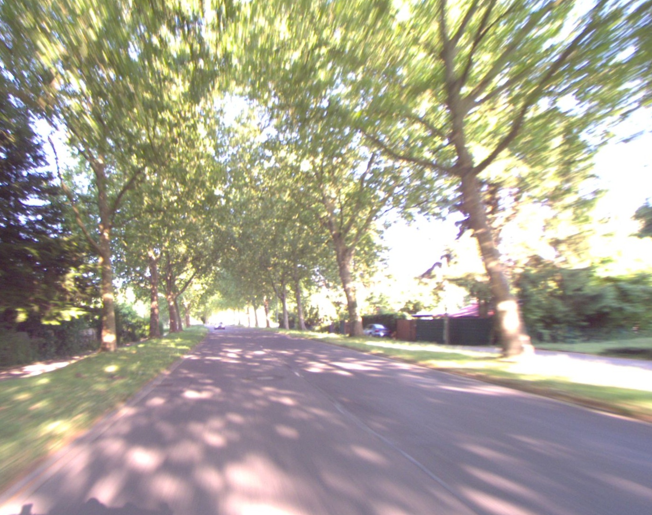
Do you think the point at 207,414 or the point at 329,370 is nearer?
the point at 207,414

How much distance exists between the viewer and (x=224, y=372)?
1282cm

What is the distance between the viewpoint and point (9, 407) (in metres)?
6.31

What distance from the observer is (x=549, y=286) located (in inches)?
945

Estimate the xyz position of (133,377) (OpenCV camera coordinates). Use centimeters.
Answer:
(-525, 320, 1055)

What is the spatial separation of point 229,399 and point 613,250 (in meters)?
25.4

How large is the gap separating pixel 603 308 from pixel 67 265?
27493 mm

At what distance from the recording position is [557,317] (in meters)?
23.8

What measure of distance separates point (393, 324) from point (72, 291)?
2756cm

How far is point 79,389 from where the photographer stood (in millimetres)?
8177

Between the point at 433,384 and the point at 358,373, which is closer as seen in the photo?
the point at 433,384

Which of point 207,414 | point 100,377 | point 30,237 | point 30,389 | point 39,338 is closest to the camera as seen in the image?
point 207,414

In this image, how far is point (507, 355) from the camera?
13.1m

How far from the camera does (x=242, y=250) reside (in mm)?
38465

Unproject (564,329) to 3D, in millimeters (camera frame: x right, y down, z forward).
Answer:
(12414, 4116, 26321)

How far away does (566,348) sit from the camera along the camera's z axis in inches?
871

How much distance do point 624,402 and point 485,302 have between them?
1712 centimetres

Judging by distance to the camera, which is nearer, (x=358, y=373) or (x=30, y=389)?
(x=30, y=389)

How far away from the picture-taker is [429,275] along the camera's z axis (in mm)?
31009

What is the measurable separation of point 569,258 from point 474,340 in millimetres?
6089

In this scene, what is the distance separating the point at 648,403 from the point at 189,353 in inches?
665

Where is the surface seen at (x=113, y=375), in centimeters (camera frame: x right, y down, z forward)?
(-609, 329, 1097)

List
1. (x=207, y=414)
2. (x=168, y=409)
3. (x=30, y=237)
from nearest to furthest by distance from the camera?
(x=207, y=414) < (x=168, y=409) < (x=30, y=237)
